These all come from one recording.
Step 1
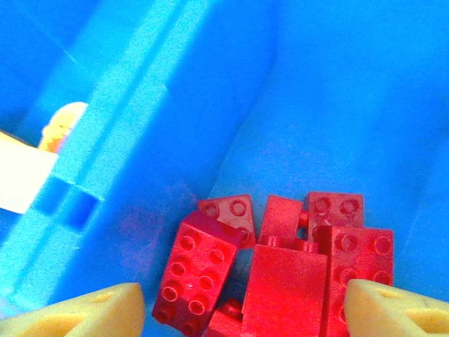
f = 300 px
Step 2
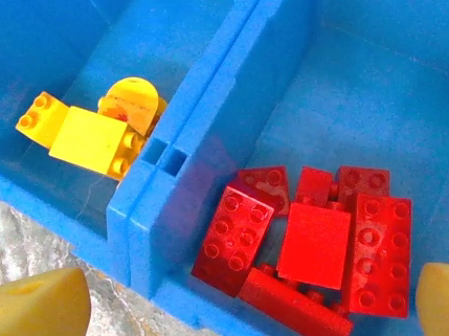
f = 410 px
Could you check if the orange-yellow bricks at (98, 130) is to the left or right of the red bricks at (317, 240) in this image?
left
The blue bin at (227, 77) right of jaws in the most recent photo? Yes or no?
no
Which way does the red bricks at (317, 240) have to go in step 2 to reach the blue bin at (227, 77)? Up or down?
up
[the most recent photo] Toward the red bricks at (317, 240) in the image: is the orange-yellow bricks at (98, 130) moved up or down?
down
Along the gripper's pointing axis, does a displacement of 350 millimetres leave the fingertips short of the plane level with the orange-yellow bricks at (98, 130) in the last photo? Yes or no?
no
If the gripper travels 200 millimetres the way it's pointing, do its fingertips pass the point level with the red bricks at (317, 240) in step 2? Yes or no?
yes
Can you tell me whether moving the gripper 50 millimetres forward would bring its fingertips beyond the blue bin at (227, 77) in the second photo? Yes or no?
no
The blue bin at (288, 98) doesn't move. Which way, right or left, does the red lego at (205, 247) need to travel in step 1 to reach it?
right
